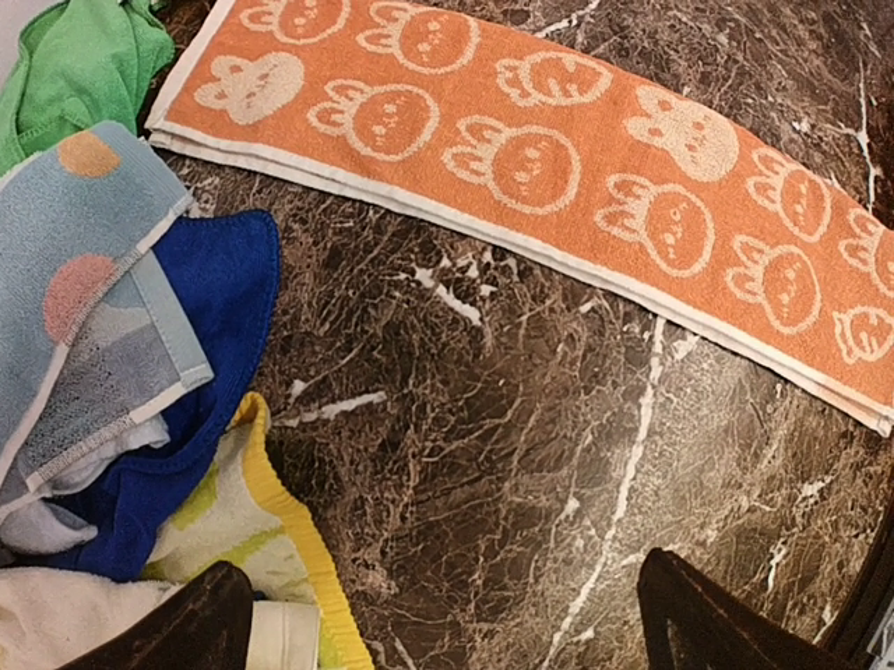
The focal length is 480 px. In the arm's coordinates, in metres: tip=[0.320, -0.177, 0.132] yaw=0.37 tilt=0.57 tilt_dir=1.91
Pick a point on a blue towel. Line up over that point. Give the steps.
Blue towel: at (218, 261)
Where the gripper would land: (441, 494)
Error right in the picture ≈ -0.107 m
Error up in the picture ≈ 0.110 m
Picture right, in the arm's axes = (cos(yaw), sin(yaw)) = (cos(0.37), sin(0.37)) = (0.932, 0.362)
Picture up, in the arm's axes = (-sin(yaw), cos(yaw)) = (-0.362, 0.932)
Move = error right × picture right + error up × picture up = -0.107 × (0.932, 0.362) + 0.110 × (-0.362, 0.932) = (-0.140, 0.064) m
New position = tip + move = (0.320, -0.177) + (-0.140, 0.064) = (0.180, -0.113) m
Length of the move = √((-0.140)² + 0.064²) = 0.154 m
Lined up before the move (within 0.02 m)? 0.154 ≥ 0.02, so no
